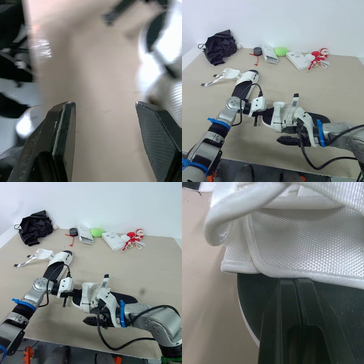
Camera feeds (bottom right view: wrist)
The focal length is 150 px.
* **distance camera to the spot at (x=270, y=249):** 9.4 centimeters
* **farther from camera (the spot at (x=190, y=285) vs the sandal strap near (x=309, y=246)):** the spot at (x=190, y=285)
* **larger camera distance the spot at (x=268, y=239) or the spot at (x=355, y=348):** the spot at (x=268, y=239)
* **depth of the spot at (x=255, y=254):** 9.5 centimeters
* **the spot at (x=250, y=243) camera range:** 9.9 centimeters
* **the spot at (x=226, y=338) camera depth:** 10.7 centimeters
